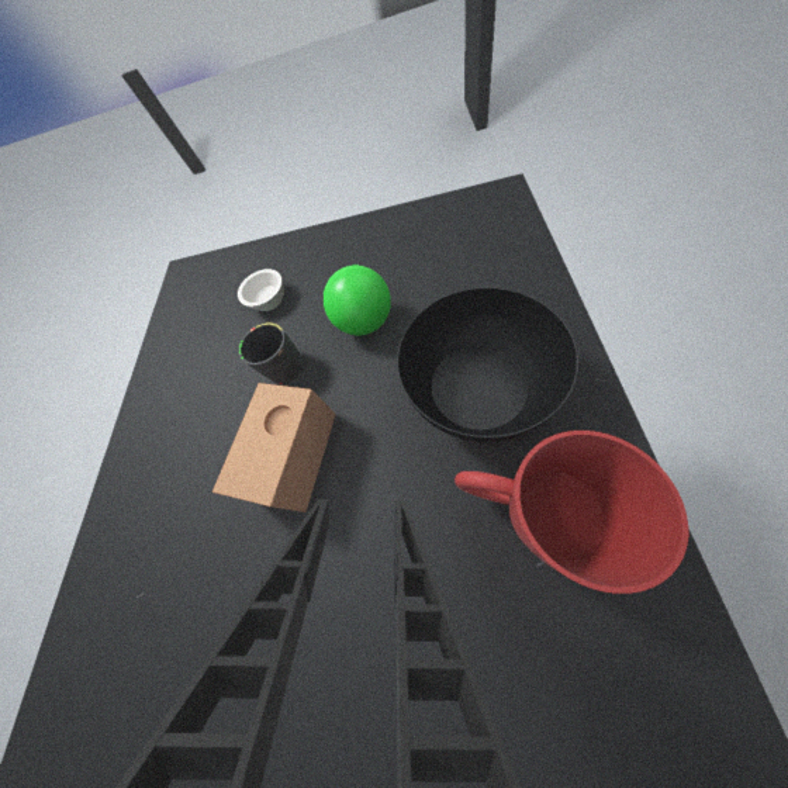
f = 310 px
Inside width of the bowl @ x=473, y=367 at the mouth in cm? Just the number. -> 12.5
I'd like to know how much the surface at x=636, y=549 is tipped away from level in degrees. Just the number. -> 85
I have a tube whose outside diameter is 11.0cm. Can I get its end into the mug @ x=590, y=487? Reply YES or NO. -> NO.
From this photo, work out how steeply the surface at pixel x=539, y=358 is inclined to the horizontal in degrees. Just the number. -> 59
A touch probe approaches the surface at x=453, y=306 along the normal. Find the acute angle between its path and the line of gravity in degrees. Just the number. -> 80
